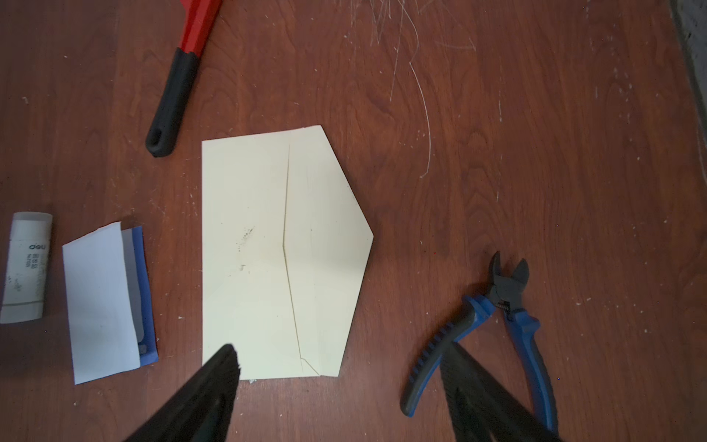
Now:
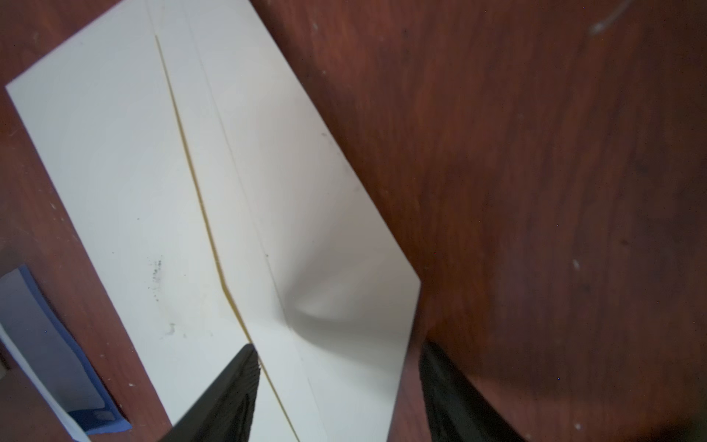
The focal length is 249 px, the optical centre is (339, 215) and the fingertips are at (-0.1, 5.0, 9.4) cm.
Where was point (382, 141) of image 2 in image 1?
[364, 194]
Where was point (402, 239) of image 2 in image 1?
[370, 224]
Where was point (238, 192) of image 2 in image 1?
[305, 203]
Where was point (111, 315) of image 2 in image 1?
[194, 263]
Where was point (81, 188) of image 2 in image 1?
[220, 190]
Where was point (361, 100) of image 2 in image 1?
[359, 181]
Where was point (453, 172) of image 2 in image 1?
[385, 207]
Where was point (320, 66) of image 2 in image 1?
[348, 168]
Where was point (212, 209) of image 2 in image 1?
[290, 208]
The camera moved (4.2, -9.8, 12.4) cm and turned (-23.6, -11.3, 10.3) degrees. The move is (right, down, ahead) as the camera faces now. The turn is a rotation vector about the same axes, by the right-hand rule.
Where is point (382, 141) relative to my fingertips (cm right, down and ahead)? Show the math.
Match in image 1: (364, 194)
Lens distortion: small
Corrected for the turn = (364, 194) rotated by (23.6, 11.3, -10.3) degrees = (408, 67)
Shift in y = 67 - 141 = -74 px
Pixels from centre = 67 - 215 = -148 px
Depth = (focal length × move down - pixels from centre × move ahead) / shift = (249 × (-9.8) - (-148) × 12.4) / (-74) = (-2440.2 - (-1835.2)) / (-74) = -605 / (-74) = 8.2 cm
Right of the camera = (x - centre x) × depth / focal length = (382 - 339) × 8.2 / 249 = 1.4 cm
Down from the camera = (y - centre y) × depth / focal length = (141 - 215) × 8.2 / 249 = -2.4 cm
Offset = (right, down, depth) - fingertips = (1.4, -2.4, 8.2) - (-0.1, 5.0, 9.4) = (1.5, -7.4, -1.2) cm
Between the fingers? no
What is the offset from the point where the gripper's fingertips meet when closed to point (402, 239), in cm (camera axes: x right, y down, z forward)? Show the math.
Match in image 1: (370, 224)
Lens distortion: small
Corrected for the turn = (370, 224) rotated by (23.6, 11.3, -10.3) degrees = (418, 103)
Shift in y = 103 - 239 = -136 px
Pixels from centre = 103 - 215 = -112 px
Depth = (focal length × move down - pixels from centre × move ahead) / shift = (249 × (-9.8) - (-112) × 12.4) / (-136) = (-2440.2 - (-1388.8)) / (-136) = -1051.4 / (-136) = 7.7 cm
Right of the camera = (x - centre x) × depth / focal length = (402 - 339) × 7.7 / 249 = 1.9 cm
Down from the camera = (y - centre y) × depth / focal length = (239 - 215) × 7.7 / 249 = 0.7 cm
Offset = (right, down, depth) - fingertips = (1.9, 0.7, 7.7) - (-0.1, 5.0, 9.4) = (2.0, -4.3, -1.7) cm
Between the fingers? no
